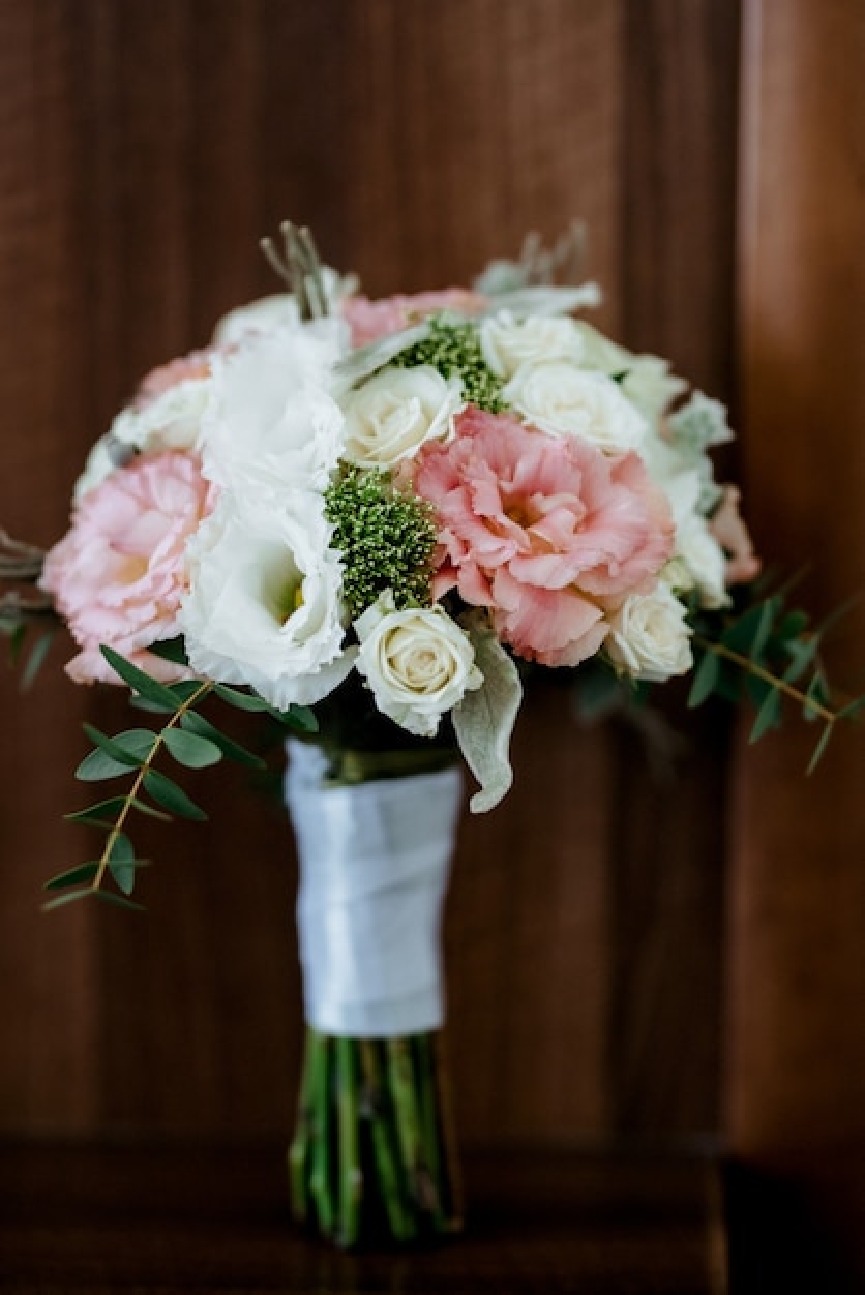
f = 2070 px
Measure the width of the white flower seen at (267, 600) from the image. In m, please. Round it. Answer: roughly 0.07 meters
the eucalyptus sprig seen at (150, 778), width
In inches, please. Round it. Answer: That'd be about 2 inches.
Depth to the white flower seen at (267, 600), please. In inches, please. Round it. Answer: Roughly 27 inches from the viewpoint.
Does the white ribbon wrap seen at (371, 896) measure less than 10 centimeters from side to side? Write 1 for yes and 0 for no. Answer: 1
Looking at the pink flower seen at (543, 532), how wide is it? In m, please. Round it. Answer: Just about 0.08 meters.
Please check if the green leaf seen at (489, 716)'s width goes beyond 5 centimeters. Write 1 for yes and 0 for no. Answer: 0
